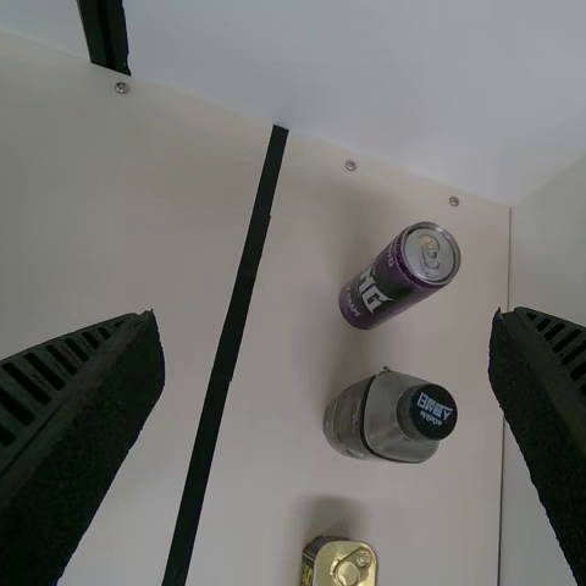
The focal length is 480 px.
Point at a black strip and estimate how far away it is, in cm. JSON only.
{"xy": [104, 18], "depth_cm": 44.3}
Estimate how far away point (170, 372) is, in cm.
42.9
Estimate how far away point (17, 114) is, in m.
0.452
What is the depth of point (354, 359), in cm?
49.6
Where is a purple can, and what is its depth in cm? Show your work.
Position in the image: (421, 261)
Endpoints: (378, 255), (420, 300)
Size in the image = √((420 - 378)² + (300 - 255)²) = 62 px
Actual size ≈ 5.1 cm
Distance from the camera = focal length · actual size / size in the image = 480 · 5.1 / 62 = 39.5 cm
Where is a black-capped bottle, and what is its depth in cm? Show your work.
Position in the image: (393, 415)
Endpoints: (379, 457), (402, 374)
Size in the image = √((402 - 379)² + (457 - 374)²) = 86 px
Actual size ≈ 6.4 cm
Distance from the camera = focal length · actual size / size in the image = 480 · 6.4 / 86 = 35.7 cm
